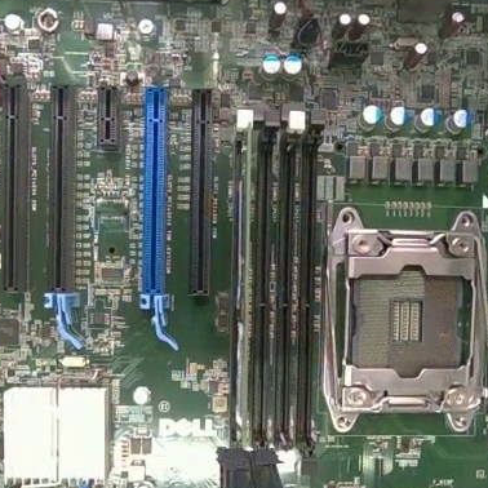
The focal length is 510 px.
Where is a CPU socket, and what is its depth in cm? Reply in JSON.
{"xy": [407, 332], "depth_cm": 23.6}
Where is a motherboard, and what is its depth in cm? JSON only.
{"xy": [249, 220], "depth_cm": 21.3}
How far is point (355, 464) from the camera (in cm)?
24.0
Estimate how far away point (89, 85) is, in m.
0.23
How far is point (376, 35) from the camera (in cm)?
23.3
